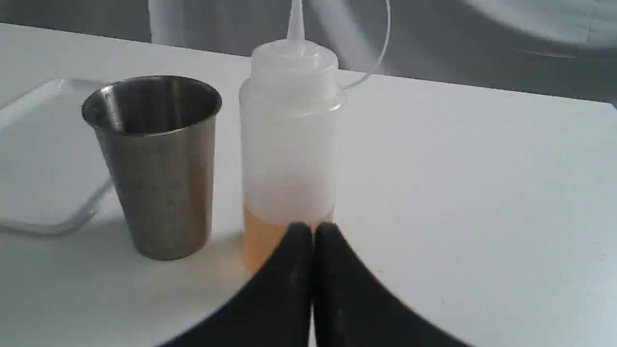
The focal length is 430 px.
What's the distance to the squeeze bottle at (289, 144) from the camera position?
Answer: 259 mm.
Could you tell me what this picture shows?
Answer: A robot's dark gripper reaches toward a white surface holding a metal cup, a translucent squeeze bottle with some orange liquid in it, and a white tray-like object.
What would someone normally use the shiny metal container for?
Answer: Holding drinks or other liquids
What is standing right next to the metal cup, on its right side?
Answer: A translucent squeeze bottle stands to the right of the metal cup.
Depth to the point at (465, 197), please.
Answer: 441 mm.
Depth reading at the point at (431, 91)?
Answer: 664 mm.
